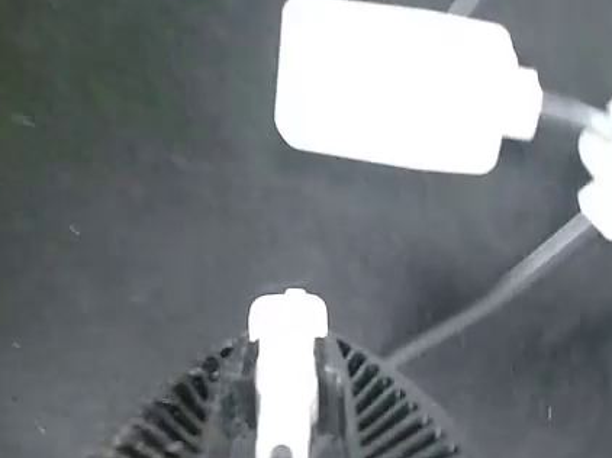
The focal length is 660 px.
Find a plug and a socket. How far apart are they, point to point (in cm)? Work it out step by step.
Plug: at (289, 383), depth ≈ 11.9 cm
Socket: at (390, 83), depth ≈ 15.5 cm
Difference across the image ≈ 6.8 cm
Depth difference = 15.5 - 11.9 = 3.6 cm
Straight-line distance = √(difference across the image² + depth difference²) = √(6.8² + 3.6²) = 7.7 cm
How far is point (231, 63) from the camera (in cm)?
16.4
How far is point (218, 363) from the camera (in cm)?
12.1
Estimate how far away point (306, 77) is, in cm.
15.6
